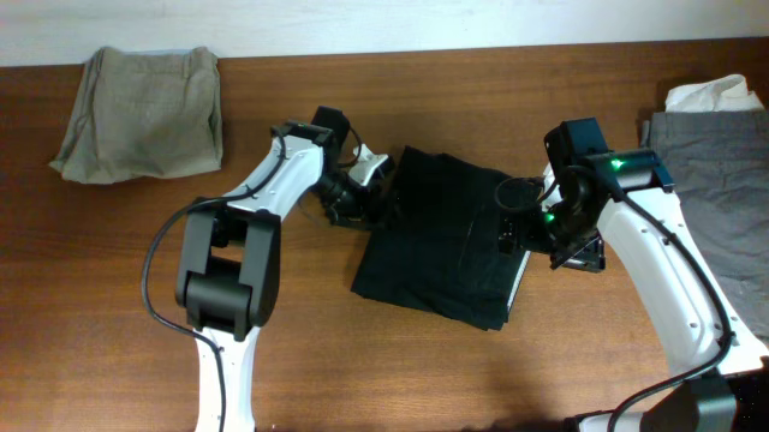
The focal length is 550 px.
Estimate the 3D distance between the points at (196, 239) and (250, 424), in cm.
27.4
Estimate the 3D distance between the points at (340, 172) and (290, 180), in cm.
20.3
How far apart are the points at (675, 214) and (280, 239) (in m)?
0.382
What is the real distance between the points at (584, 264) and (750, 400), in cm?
26.2
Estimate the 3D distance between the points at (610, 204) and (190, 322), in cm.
44.0
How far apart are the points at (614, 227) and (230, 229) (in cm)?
38.8
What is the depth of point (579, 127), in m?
0.621
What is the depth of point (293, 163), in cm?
65.5
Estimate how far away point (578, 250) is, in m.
0.700
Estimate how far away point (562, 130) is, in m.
0.636
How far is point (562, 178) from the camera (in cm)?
64.1
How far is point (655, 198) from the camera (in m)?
0.513
